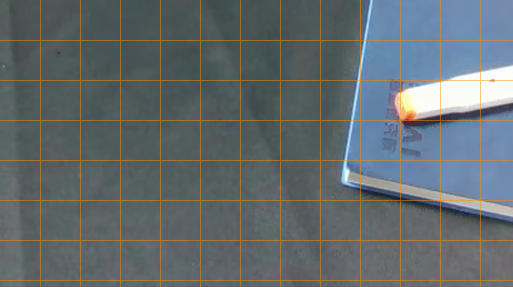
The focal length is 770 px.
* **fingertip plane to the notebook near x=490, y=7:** 28 cm.
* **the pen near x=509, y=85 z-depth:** 37 cm.
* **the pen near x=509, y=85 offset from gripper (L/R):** Right by 14 cm.
